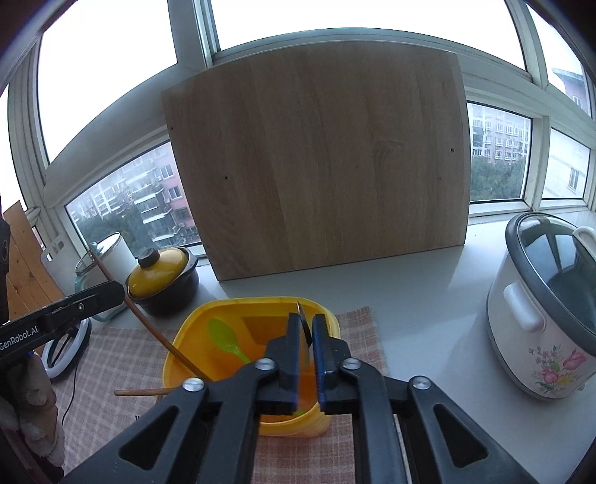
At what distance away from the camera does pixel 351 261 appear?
0.44 metres

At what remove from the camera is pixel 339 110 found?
12.00 inches

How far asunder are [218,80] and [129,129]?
0.23 m

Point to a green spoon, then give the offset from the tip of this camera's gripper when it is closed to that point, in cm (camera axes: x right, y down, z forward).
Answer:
(225,338), offset (-8.0, 4.8, 9.4)

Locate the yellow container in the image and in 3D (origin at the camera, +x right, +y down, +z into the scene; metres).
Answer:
(238, 305), at (-0.059, 0.045, 0.212)

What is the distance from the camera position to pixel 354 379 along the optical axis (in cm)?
7.1

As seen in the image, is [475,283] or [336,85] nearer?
[336,85]

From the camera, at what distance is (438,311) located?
1.017ft

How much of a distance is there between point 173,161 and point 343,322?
512mm

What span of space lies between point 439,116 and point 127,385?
0.73 metres

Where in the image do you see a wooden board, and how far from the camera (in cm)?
(320,171), 35.9 cm

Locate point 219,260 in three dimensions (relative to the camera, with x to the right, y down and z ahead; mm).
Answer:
(-162, 3, 447)

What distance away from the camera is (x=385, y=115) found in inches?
11.93

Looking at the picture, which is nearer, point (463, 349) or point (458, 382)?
point (458, 382)

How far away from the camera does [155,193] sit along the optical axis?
508 millimetres

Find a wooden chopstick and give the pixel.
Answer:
(149, 328)

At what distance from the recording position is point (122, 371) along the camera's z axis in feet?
0.99

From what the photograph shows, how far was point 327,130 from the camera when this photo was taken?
32.3 cm

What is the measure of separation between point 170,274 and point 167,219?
25.0cm

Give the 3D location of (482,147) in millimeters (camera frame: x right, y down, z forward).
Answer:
(484, -295, 408)

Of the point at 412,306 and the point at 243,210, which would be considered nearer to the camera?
the point at 412,306
